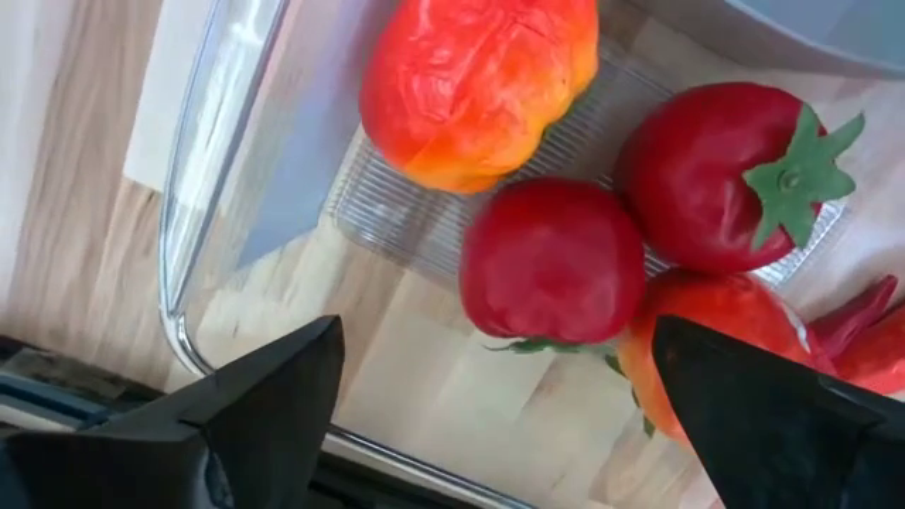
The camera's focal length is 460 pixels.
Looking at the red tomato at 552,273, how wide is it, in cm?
about 5.9 centimeters

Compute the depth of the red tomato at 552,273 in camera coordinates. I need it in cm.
about 14.4 centimeters

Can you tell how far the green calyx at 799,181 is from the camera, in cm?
about 13.5 centimeters

